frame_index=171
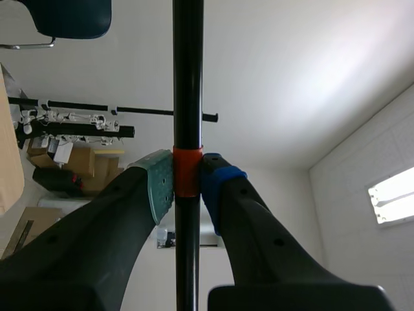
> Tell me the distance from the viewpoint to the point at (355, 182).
Looks like 1.98 m.
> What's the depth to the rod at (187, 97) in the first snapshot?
Depth: 0.11 m.
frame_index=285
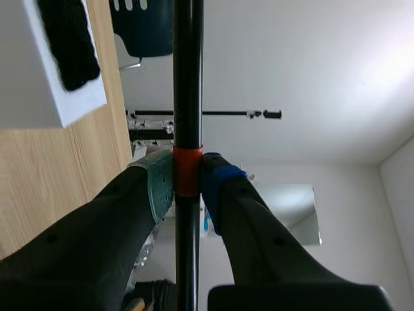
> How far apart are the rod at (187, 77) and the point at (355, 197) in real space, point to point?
Looks like 2.73 m.
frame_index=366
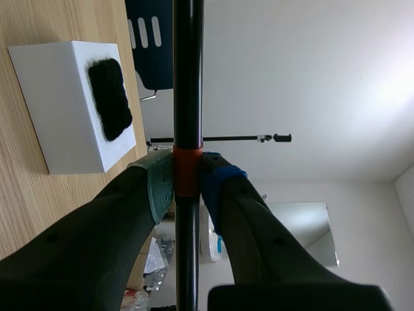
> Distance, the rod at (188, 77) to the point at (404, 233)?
About 2.84 m apart.
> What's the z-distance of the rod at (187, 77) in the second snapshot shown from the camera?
Somewhere near 0.11 m.
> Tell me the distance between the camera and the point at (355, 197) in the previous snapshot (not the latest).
Depth: 2.41 m.
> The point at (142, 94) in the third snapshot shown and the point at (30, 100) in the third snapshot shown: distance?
I'd say 1.37 m.
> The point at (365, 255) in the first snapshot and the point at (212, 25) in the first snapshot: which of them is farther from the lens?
the point at (365, 255) in the first snapshot
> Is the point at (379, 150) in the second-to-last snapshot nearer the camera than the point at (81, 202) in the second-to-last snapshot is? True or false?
false
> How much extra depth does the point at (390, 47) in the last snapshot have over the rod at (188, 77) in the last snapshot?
By about 1.19 m.
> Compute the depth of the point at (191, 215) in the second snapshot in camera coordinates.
It's roughly 0.12 m from the lens.
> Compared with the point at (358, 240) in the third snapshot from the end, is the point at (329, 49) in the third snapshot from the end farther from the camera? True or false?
false
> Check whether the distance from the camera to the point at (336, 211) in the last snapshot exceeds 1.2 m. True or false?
true
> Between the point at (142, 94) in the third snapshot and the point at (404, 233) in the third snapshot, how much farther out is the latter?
About 0.63 m.
